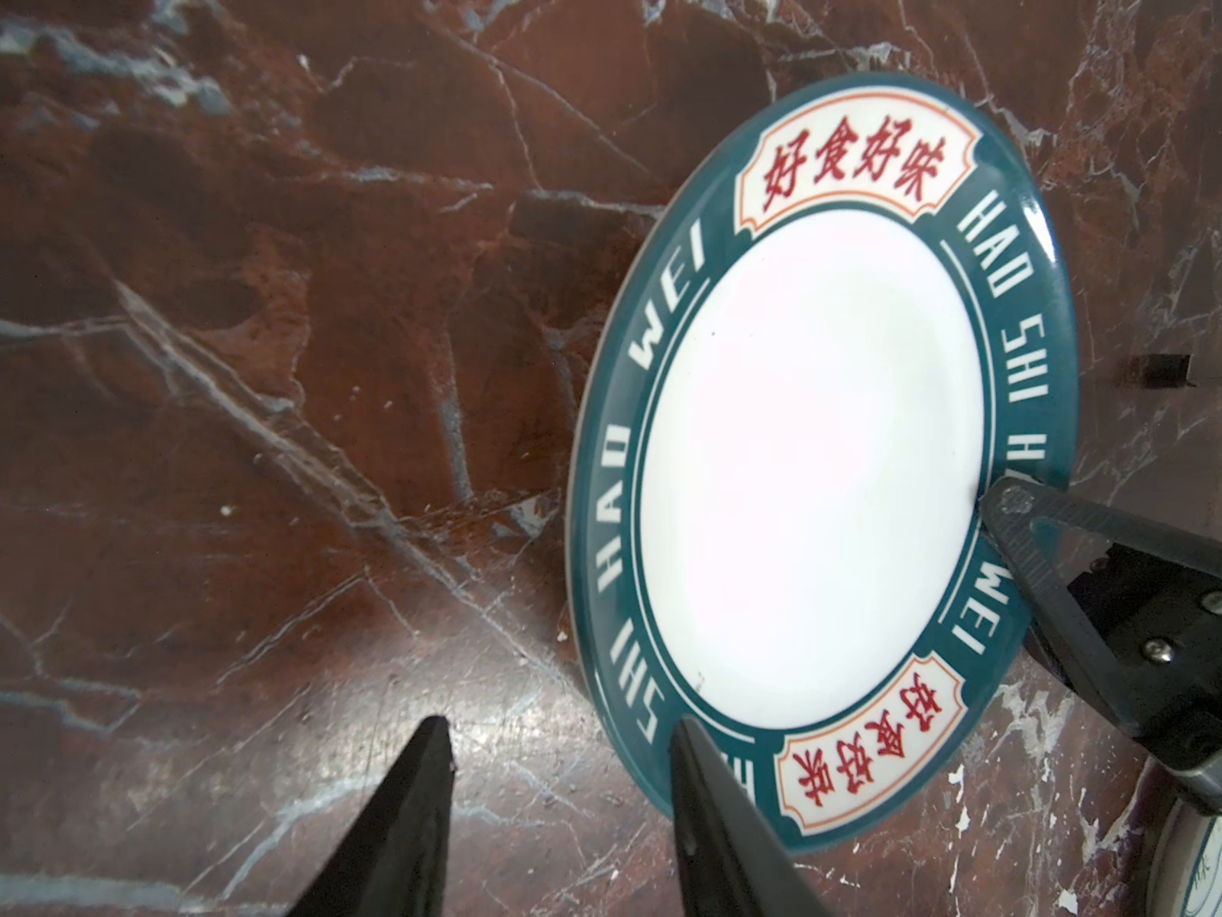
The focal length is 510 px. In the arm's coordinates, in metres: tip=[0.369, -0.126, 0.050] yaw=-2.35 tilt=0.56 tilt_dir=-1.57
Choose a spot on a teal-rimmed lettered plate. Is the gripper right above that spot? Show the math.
Teal-rimmed lettered plate: at (833, 367)
Where the gripper would land: (499, 656)
Gap right in the image ≈ 0.101 m
Gap up in the image ≈ 0.070 m
Image right, in the arm's axes = (cos(yaw), sin(yaw)) = (cos(-2.35), sin(-2.35)) = (-0.703, -0.711)
Image up, in the arm's axes = (-sin(yaw), cos(yaw)) = (0.711, -0.703)
Move = gap right × image right + gap up × image up = 0.101 × (-0.703, -0.711) + 0.070 × (0.711, -0.703) = (-0.021, -0.121) m
Target = tip + move = (0.369, -0.126) + (-0.021, -0.121) = (0.348, -0.247) m
Distance to move = √((-0.021)² + (-0.121)²) = 0.123 m
Lined up (within 0.02 m)? 0.123 ≥ 0.02, so no
